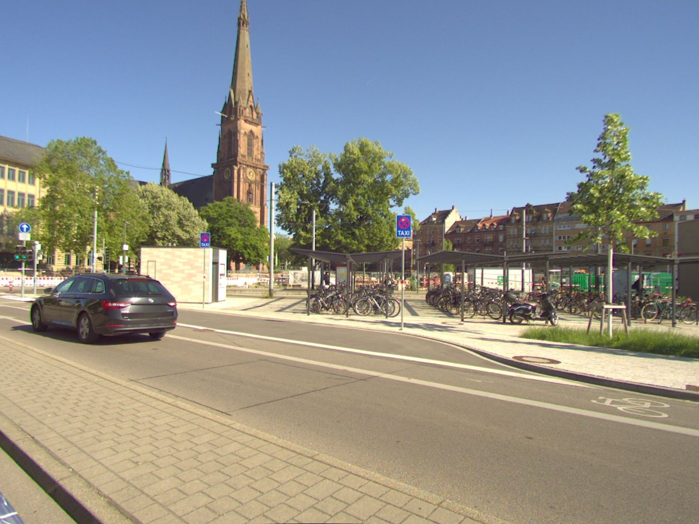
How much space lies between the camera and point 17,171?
228 feet

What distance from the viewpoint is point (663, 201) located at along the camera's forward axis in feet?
40.1

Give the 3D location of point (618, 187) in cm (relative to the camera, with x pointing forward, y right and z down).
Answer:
(1145, 672, -182)

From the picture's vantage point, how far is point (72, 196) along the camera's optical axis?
2254 inches

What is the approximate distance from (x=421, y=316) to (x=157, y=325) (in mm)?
11674

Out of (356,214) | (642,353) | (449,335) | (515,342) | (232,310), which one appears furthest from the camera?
(356,214)

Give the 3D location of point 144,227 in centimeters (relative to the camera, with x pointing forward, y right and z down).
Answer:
(6369, -3098, -500)

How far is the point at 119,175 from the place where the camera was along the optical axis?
62504 millimetres

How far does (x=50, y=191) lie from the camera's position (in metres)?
59.9

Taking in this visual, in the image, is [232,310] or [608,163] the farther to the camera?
[232,310]

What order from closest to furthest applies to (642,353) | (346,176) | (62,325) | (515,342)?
(62,325) → (642,353) → (515,342) → (346,176)

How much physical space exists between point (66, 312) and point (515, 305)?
45.0 ft

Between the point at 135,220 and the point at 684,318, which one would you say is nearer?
the point at 684,318

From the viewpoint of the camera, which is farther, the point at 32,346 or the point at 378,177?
the point at 378,177

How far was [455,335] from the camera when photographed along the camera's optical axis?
39.0 feet

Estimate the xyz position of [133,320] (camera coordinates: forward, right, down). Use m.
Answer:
(8.45, -4.33, 1.14)

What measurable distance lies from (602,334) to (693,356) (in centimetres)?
318

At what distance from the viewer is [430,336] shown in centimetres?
1136

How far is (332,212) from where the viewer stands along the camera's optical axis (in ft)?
209

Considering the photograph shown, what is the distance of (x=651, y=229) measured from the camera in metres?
11.2

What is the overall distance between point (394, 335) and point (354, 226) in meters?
50.8

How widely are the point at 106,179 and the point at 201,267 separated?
164 feet

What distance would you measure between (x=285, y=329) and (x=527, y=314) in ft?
27.4
